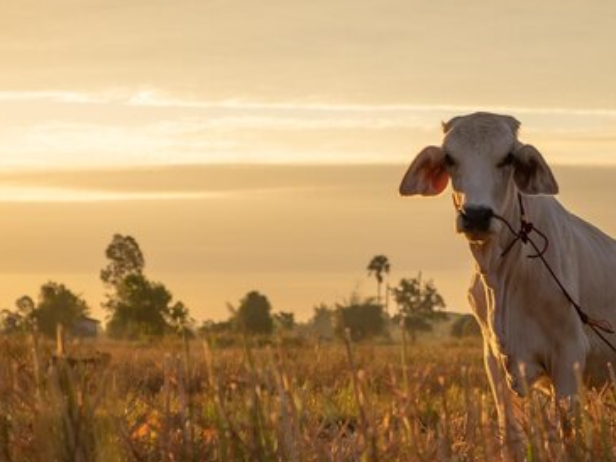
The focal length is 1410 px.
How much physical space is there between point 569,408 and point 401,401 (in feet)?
3.66

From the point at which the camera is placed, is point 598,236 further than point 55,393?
Yes

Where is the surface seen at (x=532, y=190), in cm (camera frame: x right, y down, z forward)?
(124, -22, 773)

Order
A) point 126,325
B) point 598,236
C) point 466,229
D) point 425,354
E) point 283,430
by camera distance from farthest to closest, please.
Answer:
1. point 126,325
2. point 425,354
3. point 598,236
4. point 466,229
5. point 283,430

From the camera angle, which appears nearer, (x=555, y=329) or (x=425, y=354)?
(x=555, y=329)

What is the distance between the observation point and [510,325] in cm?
838

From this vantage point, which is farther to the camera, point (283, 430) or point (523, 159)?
point (523, 159)

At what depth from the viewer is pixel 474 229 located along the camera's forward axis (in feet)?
24.3

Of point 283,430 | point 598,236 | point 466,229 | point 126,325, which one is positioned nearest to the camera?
point 283,430

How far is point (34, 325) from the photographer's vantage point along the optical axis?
15.0ft

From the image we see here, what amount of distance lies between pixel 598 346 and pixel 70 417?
18.3 ft

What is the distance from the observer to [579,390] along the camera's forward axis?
4.14m

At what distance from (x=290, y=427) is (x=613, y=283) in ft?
20.3

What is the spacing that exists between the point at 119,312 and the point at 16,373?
55240mm

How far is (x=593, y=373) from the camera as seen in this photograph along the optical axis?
9331 mm

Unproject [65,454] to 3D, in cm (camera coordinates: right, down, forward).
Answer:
(-73, 67, 428)

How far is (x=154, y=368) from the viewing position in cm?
1750

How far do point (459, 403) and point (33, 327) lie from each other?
8.04m

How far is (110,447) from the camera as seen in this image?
448 centimetres

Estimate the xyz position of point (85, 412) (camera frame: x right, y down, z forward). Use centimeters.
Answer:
(-69, 56, 439)

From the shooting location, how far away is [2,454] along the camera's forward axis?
4.75 metres

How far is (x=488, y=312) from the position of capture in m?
8.51

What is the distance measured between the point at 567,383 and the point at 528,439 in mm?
4027
